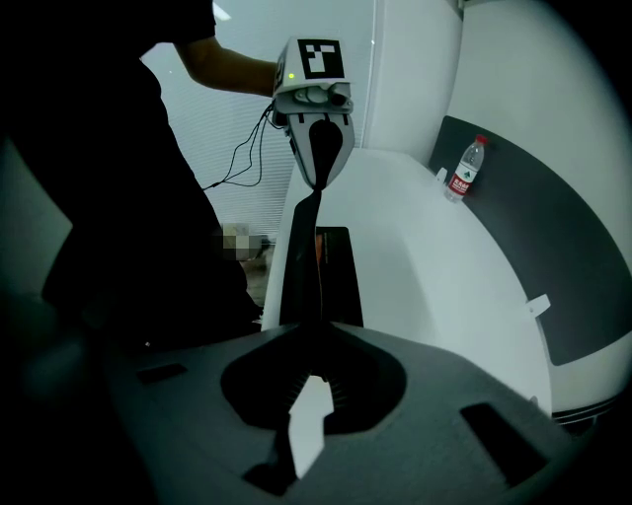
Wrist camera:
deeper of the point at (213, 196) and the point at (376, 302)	the point at (213, 196)
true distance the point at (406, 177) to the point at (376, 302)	505 mm
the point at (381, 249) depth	263 mm
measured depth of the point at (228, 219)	1126 mm
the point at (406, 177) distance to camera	473 mm
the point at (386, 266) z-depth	239 mm
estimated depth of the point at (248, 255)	1170 mm
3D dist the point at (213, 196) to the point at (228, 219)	228 mm
